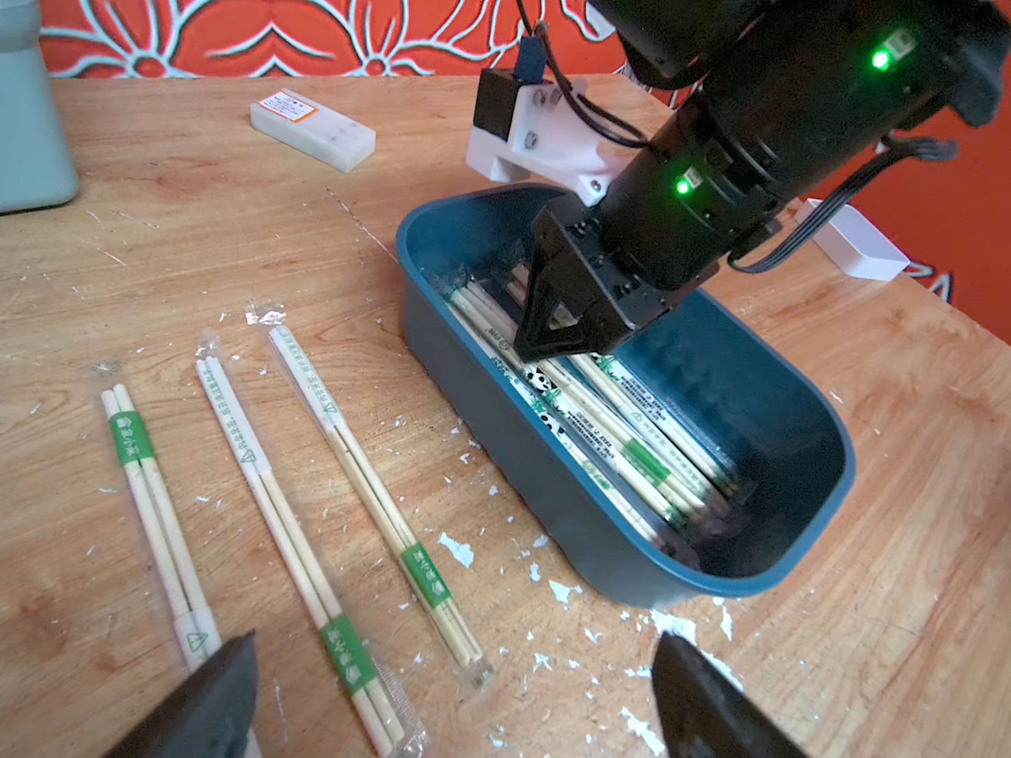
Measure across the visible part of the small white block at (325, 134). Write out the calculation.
Physical size ≈ 10.2 cm
Edge pixels: (259, 102), (368, 155)
Size in the image = √((368 - 259)² + (155 - 102)²) = 121 px
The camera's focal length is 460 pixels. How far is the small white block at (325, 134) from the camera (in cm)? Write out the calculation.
Distance = focal length · physical size / size in the image = 460 · 10.2 / 121 = 38.8 cm
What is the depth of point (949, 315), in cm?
48.7
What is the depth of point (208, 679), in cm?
8.0
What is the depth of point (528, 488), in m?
0.229
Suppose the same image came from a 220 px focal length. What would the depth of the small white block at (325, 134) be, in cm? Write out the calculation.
Distance = focal length · physical size / size in the image = 220 · 10.2 / 121 = 18.5 cm
